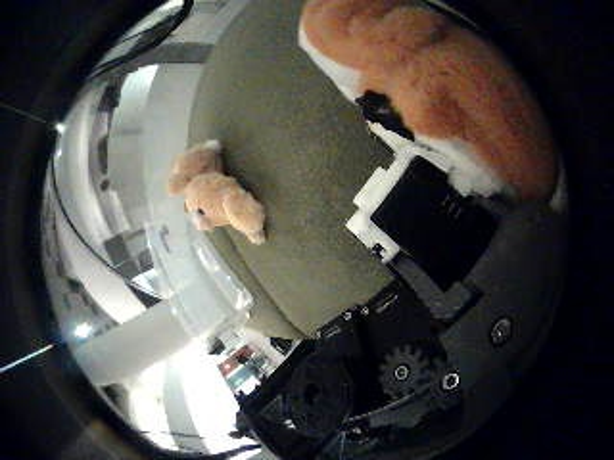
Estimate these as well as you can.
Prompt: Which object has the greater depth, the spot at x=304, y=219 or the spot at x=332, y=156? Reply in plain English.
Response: Farther: the spot at x=304, y=219

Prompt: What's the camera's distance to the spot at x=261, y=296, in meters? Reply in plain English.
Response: Approximately 0.322 meters.

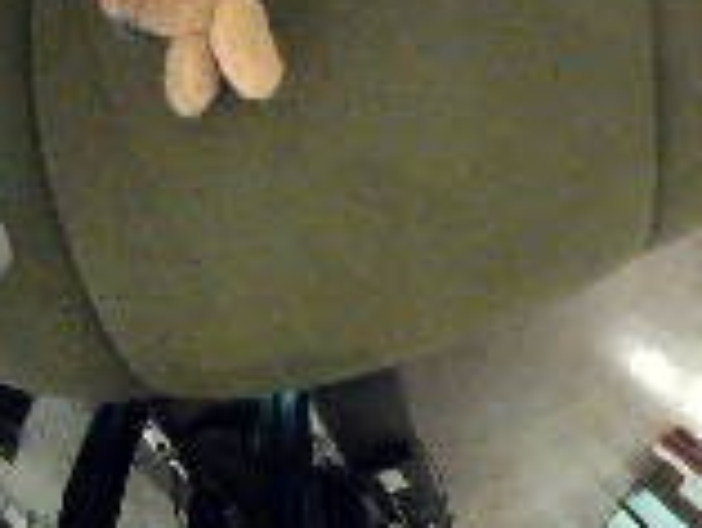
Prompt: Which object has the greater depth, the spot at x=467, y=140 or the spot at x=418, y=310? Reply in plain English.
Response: Farther: the spot at x=418, y=310

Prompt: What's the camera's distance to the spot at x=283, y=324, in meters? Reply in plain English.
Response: Approximately 0.275 meters.

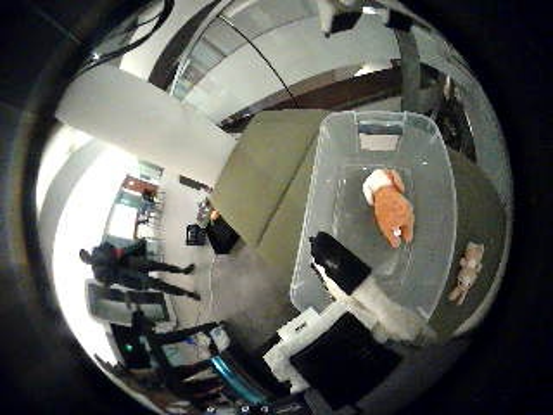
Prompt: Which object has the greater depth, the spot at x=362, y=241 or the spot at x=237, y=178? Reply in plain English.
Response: Farther: the spot at x=237, y=178

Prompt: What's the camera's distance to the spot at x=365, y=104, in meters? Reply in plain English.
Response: Approximately 2.864 meters.

